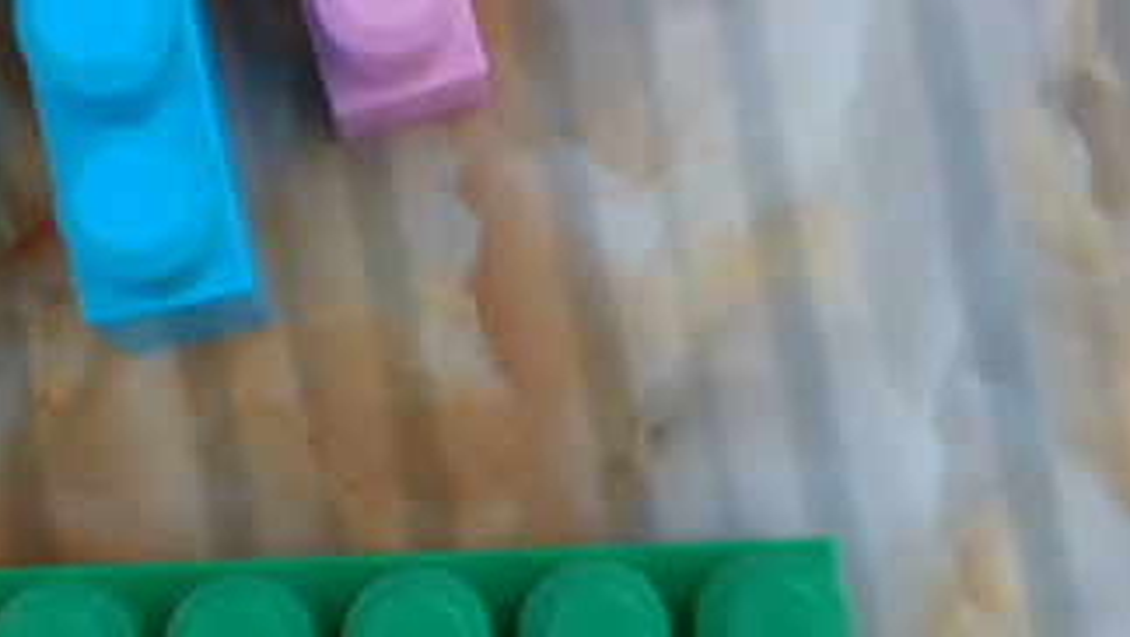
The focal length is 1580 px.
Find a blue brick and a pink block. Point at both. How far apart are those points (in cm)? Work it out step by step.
Blue brick: at (113, 36), depth ≈ 26.8 cm
Pink block: at (376, 26), depth ≈ 28.7 cm
Gap across the image ≈ 4.4 cm
Depth gap = 28.7 - 26.8 = 1.9 cm
Total distance = √(gap across the image² + depth gap²) = √(4.4² + 1.9²) = 4.8 cm
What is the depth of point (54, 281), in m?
0.323
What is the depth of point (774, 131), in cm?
32.5
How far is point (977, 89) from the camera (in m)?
0.325
